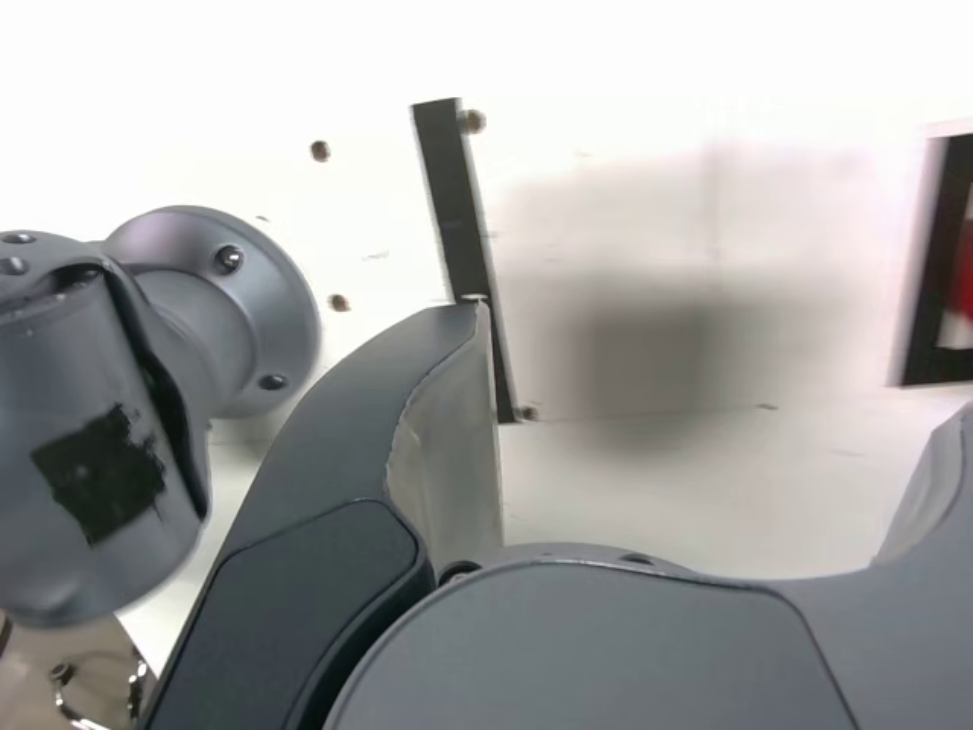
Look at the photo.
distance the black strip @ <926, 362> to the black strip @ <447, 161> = 22.2 cm
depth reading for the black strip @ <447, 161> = 23.7 cm
